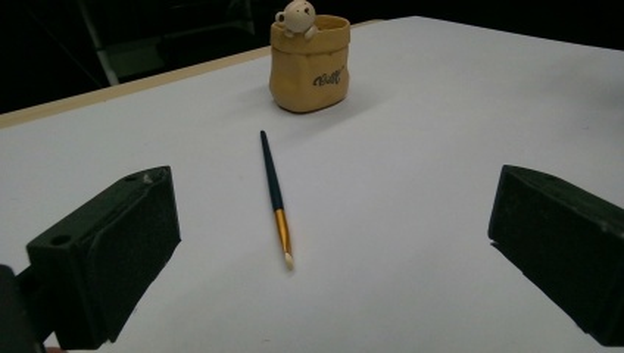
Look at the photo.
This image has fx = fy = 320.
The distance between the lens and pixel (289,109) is 32.7 cm.
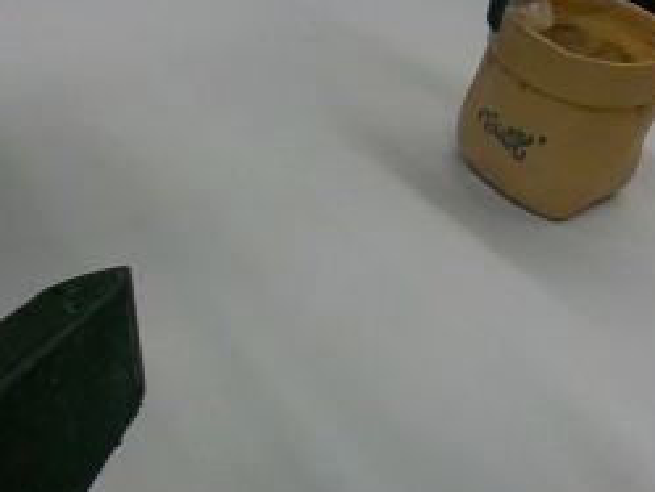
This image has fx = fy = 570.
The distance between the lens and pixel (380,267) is 23.2 cm.
